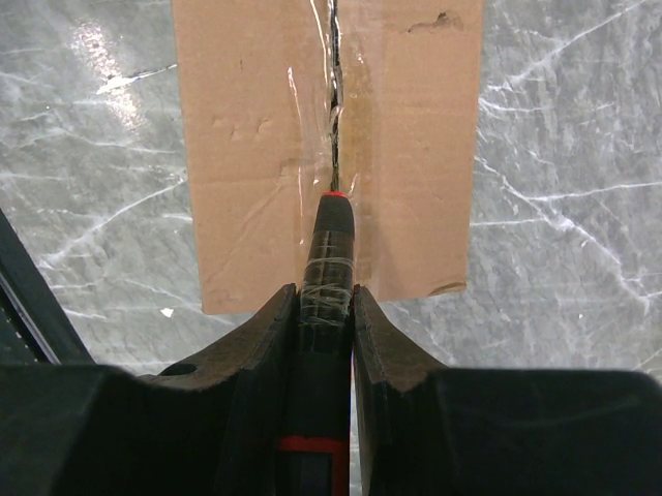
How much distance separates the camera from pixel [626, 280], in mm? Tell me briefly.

In camera coordinates, pixel [626, 280] has a depth of 407 millimetres.

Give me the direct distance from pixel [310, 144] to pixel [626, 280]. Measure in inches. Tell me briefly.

Straight-line distance, pixel [310, 144] to pixel [626, 280]: 14.5 inches.

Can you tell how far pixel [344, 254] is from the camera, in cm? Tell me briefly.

Along the camera's viewing axis, pixel [344, 254] is 15.0 centimetres out.

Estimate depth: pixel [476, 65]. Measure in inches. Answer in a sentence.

In this image, the depth of pixel [476, 65] is roughly 8.8 inches.

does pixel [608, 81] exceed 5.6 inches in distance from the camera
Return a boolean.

True

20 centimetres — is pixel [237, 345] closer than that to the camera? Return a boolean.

True

